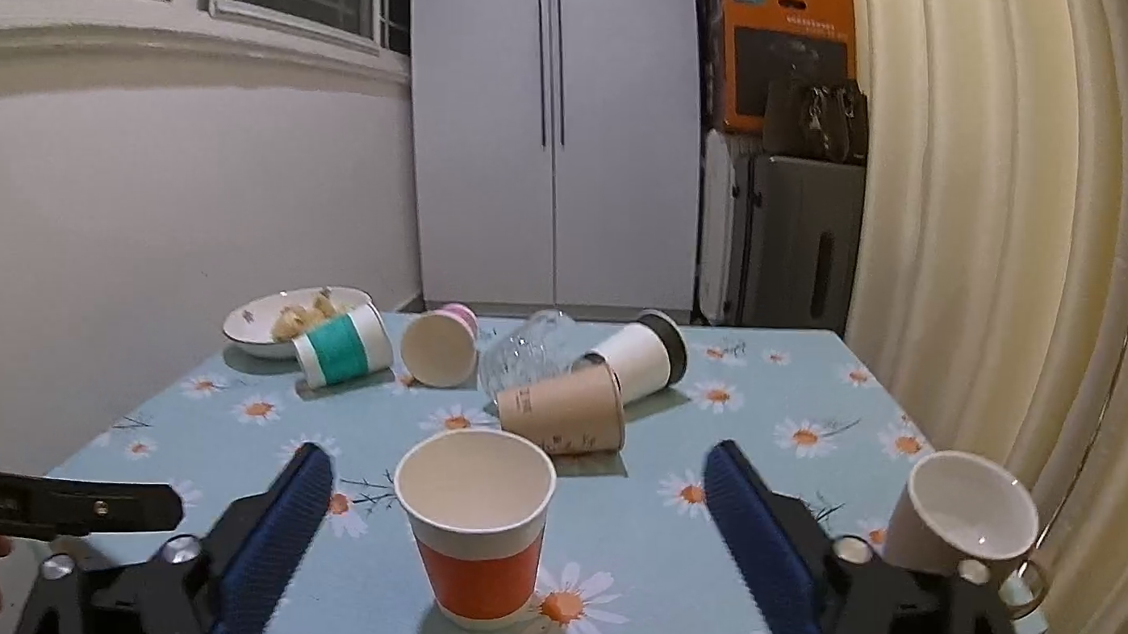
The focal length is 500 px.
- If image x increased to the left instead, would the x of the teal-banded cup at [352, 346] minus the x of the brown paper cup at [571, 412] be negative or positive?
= positive
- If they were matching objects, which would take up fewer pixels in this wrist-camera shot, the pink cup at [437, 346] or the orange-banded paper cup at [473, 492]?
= the pink cup
